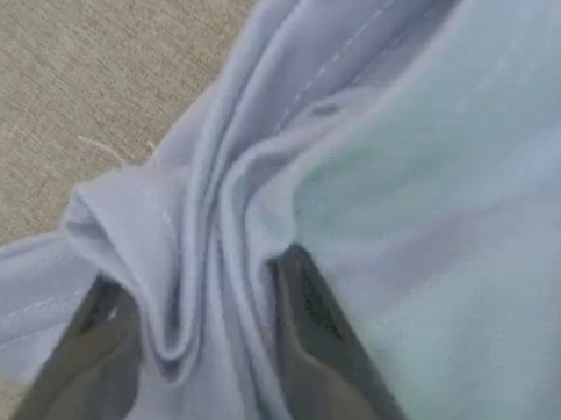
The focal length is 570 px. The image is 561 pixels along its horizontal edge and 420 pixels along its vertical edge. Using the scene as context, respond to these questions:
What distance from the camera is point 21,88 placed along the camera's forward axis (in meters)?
0.171

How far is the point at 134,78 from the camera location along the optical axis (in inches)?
6.40

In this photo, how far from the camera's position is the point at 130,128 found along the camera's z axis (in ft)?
0.528

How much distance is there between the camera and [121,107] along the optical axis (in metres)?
0.163

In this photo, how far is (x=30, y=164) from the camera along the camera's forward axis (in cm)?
16.8

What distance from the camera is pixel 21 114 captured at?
170mm
